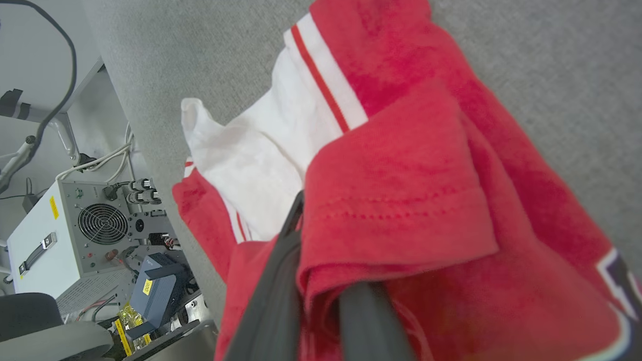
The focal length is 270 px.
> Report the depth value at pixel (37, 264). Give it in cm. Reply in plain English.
The z-distance from the camera to pixel (37, 264) is 64.3cm.
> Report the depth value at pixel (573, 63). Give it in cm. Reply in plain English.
The z-distance from the camera to pixel (573, 63) is 9.7cm.
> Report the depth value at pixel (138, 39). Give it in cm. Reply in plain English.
The z-distance from the camera to pixel (138, 39) is 20.9cm.
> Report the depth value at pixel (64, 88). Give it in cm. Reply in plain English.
The z-distance from the camera to pixel (64, 88) is 82.1cm.
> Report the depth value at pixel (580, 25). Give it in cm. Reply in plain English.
The z-distance from the camera to pixel (580, 25) is 9.6cm.
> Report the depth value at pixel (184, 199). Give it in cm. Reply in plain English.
The z-distance from the camera to pixel (184, 199) is 18.0cm.
